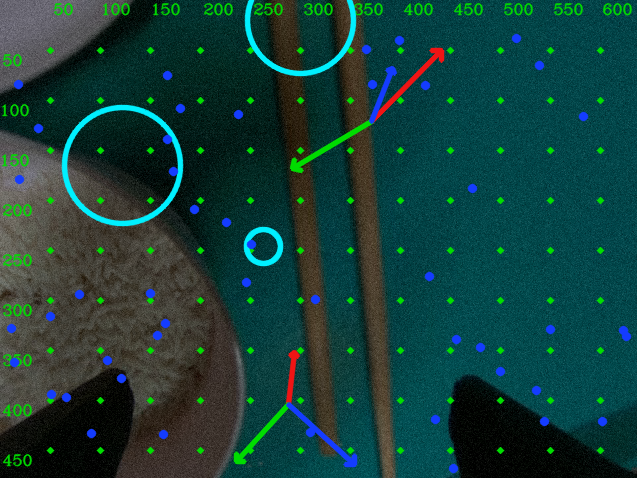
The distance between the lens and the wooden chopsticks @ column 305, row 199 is 13.0 cm.
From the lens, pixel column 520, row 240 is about 14.9 cm away.
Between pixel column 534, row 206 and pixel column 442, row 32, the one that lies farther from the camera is pixel column 534, row 206.
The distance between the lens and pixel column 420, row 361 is 16.0 cm.
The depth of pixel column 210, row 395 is 12.4 cm.
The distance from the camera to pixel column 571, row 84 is 13.3 cm.
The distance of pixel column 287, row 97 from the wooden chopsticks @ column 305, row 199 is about 3.0 cm.
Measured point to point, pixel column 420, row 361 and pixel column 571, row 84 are 10.3 cm apart.
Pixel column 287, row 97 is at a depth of 12.0 cm.
